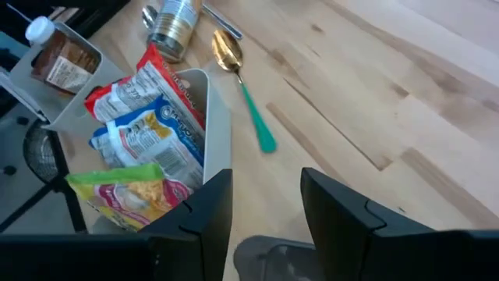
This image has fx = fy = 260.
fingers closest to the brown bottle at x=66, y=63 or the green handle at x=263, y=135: green handle
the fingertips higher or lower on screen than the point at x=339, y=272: higher
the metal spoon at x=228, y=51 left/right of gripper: left
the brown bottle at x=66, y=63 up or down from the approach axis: up
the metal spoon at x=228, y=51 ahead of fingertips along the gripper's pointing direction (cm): 29.2
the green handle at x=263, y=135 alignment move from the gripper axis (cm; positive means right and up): 0.9, -5.6
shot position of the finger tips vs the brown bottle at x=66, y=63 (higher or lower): lower
